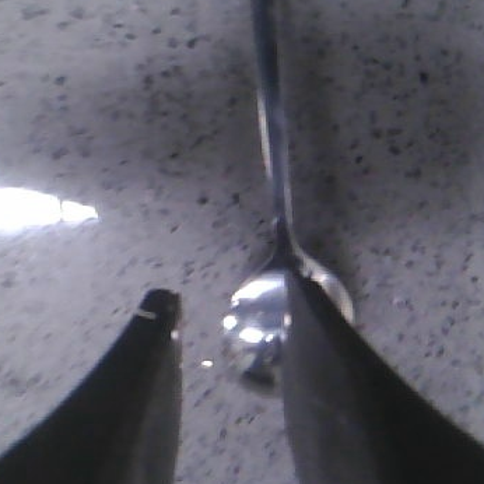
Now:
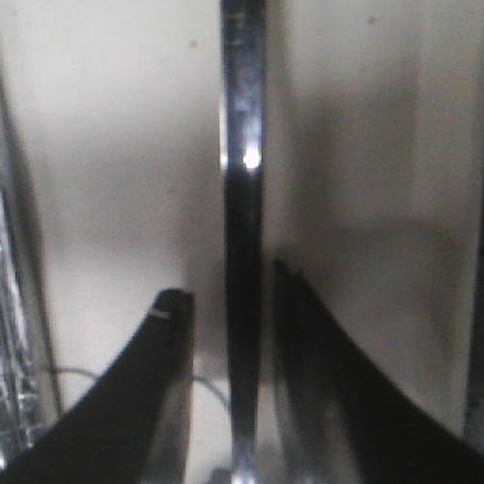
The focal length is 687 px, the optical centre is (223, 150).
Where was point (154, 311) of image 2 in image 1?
on the gripper
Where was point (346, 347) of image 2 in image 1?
on the gripper
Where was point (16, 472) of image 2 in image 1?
on the gripper
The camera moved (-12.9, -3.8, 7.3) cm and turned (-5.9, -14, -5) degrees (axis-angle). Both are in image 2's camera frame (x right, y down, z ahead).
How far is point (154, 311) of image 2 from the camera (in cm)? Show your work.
Same point in image 1: it moves with the camera, so can't triangulate
Depth by eye ≈ 10.3 cm
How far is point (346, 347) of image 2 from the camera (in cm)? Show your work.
Same point in image 1: it moves with the camera, so can't triangulate
Depth by eye ≈ 9.0 cm
